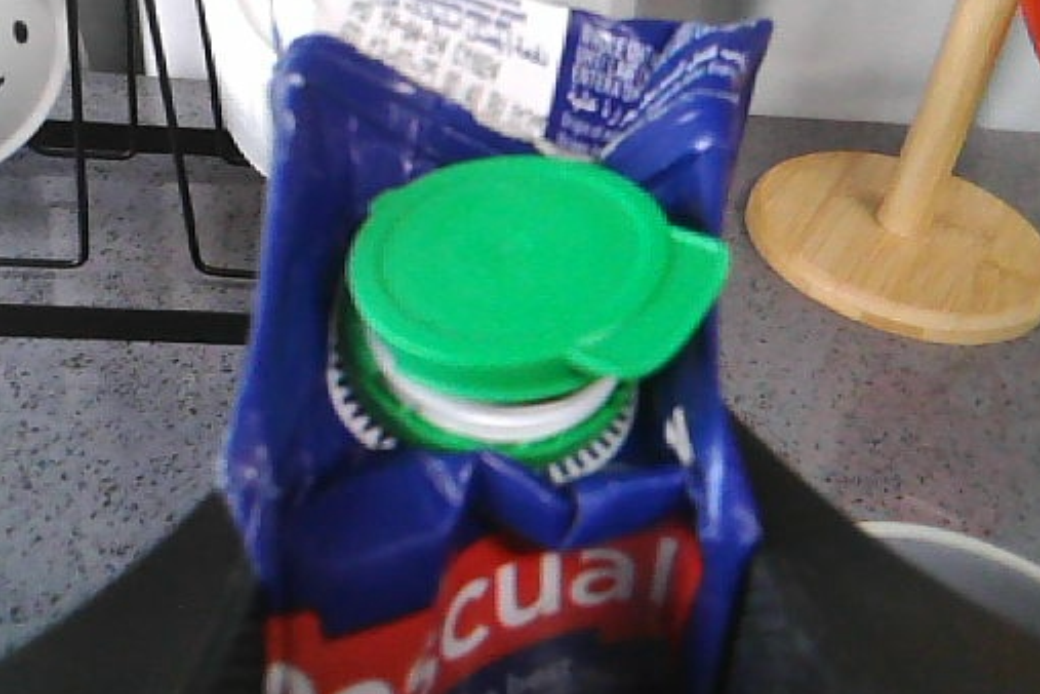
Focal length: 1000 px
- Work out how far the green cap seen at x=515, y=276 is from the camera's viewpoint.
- Depth: 8.6 centimeters.
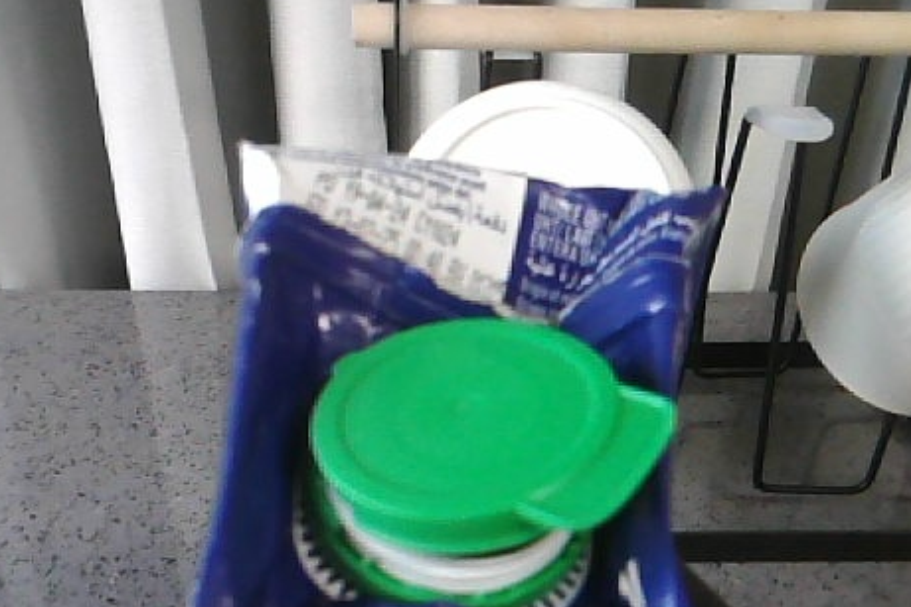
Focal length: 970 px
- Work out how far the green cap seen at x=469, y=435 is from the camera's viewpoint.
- Depth: 8.7 centimeters.
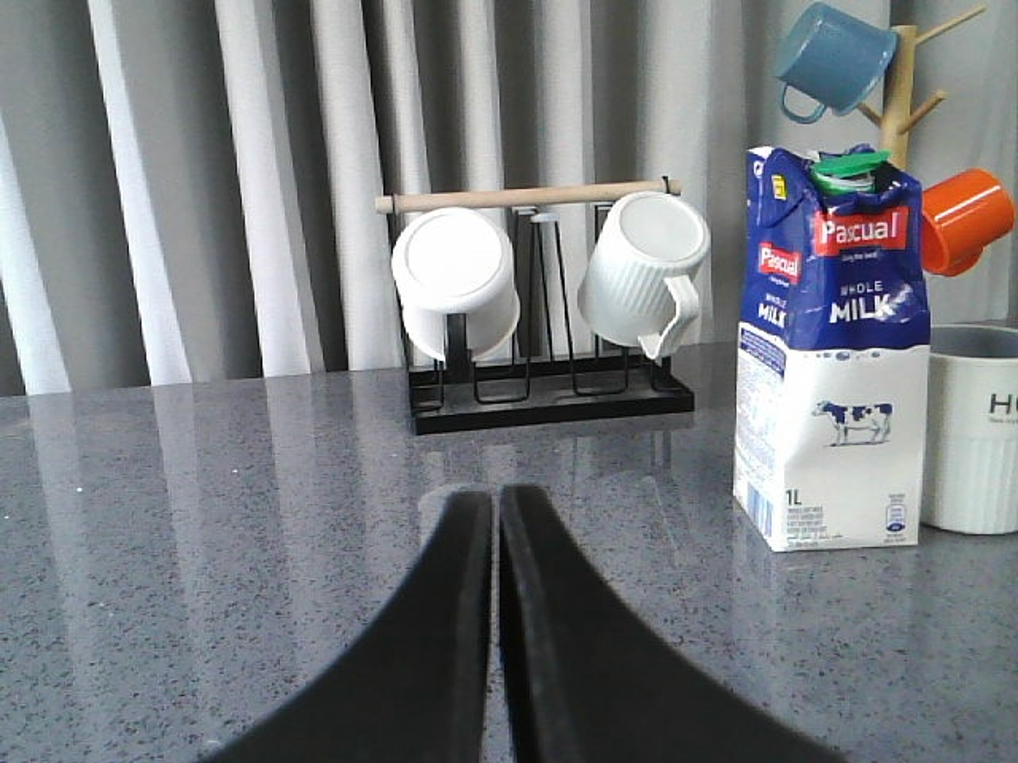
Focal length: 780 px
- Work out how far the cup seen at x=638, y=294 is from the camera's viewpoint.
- Depth: 56.5 centimeters.
